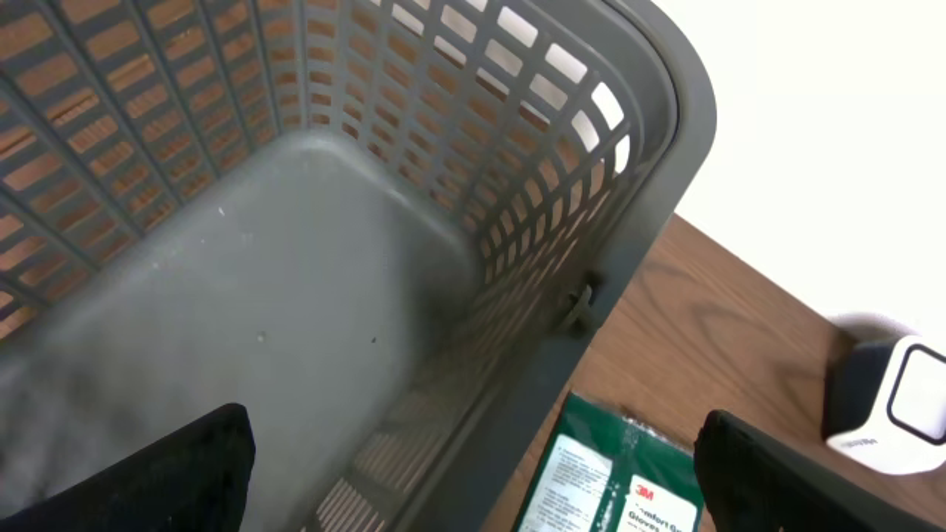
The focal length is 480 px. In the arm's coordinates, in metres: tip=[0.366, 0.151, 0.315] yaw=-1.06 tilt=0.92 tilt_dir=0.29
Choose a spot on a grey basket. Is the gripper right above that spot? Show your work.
Grey basket: at (649, 163)
Spot straight below the gripper: (360, 471)
Gap right in the picture ≈ 0.095 m
Gap up in the picture ≈ 0.122 m
Picture right, in the arm's axes = (cos(yaw), sin(yaw)) = (cos(-1.06), sin(-1.06)) = (0.489, -0.872)
Picture up, in the arm's axes = (-sin(yaw), cos(yaw)) = (0.872, 0.489)
Move = gap right * picture right + gap up * picture up = 0.095 * (0.489, -0.872) + 0.122 * (0.872, 0.489) = (0.153, -0.023) m
Target = tip + move = (0.366, 0.151) + (0.153, -0.023) = (0.519, 0.128) m
Distance to move = sqrt(0.153^2 + (-0.023)^2) = 0.155 m
Lined up (within 0.02 m)? 0.155 >= 0.02, so no
